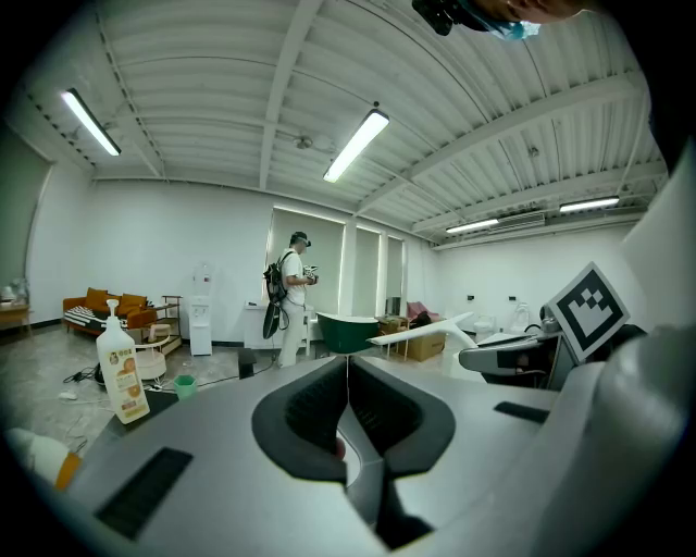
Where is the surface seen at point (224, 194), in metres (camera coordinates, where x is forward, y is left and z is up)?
(2.470, 2.291, 1.517)

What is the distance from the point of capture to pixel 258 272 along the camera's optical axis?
2785mm

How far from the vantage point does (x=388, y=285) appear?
4.372 metres

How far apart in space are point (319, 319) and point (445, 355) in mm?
2561

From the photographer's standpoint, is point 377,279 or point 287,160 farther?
point 377,279

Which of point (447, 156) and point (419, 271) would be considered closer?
point (447, 156)

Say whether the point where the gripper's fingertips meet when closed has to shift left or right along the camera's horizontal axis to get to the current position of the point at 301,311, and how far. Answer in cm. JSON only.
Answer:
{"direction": "left", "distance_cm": 55.9}

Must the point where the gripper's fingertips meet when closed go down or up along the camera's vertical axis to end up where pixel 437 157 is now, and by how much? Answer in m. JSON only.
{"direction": "up", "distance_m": 1.654}

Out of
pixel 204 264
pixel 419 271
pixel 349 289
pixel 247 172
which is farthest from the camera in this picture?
pixel 419 271

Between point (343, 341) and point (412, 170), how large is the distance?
3.058 metres

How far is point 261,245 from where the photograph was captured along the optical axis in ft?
9.291

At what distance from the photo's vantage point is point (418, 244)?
194.09 inches

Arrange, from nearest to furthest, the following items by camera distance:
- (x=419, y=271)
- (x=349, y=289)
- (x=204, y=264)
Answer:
(x=204, y=264) < (x=349, y=289) < (x=419, y=271)

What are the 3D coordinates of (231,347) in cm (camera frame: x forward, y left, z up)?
(239.0, 202.9, -126.3)

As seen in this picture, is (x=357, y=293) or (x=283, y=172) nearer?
(x=283, y=172)

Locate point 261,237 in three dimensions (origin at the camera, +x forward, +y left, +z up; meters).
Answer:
(2.839, 1.606, 0.706)

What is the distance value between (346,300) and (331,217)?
6.375 ft

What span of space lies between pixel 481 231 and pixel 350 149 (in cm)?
467.8

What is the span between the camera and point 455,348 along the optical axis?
3106 millimetres

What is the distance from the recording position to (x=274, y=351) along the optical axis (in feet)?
8.121

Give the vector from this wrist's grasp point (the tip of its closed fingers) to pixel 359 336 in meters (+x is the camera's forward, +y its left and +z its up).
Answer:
(2.916, -0.220, -1.120)

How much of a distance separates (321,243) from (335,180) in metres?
1.579

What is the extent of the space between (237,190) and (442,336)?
16.021 feet

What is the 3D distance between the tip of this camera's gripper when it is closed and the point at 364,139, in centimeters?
195.8

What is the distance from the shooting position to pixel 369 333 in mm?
3185

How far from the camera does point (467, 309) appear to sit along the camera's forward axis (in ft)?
14.296

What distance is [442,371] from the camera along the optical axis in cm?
216.1
